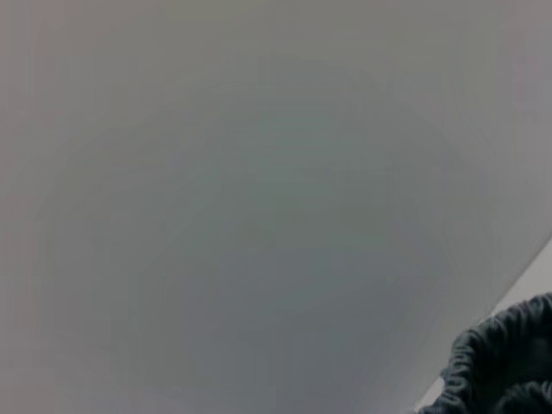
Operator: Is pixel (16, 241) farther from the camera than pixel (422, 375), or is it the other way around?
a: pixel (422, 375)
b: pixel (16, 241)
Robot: a: pixel (422, 375)
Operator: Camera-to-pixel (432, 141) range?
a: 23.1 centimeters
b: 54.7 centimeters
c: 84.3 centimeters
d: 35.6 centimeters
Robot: d: 35.6 centimeters
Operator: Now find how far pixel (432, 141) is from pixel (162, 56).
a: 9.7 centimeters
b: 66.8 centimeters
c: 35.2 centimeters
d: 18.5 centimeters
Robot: d: 18.5 centimeters
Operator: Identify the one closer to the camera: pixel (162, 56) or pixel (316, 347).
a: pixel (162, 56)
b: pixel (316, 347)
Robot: a: pixel (162, 56)
